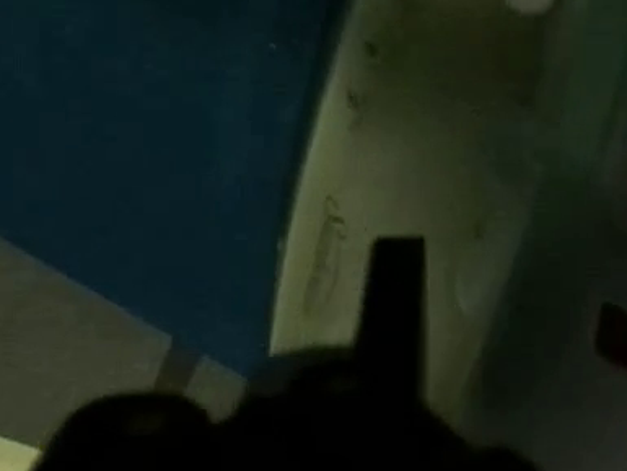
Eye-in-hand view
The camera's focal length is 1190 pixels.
Query: farther from camera: the spot at (116, 310) or the spot at (227, 134)?
Result: The spot at (116, 310)
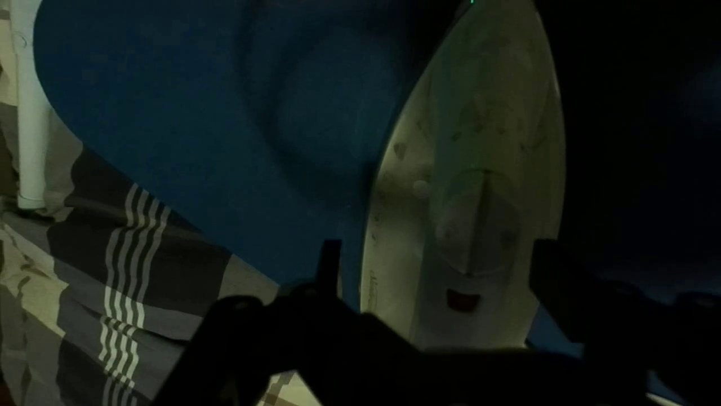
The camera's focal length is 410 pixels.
Query: farther from camera: the spot at (359, 51) or the spot at (467, 111)?
Result: The spot at (359, 51)
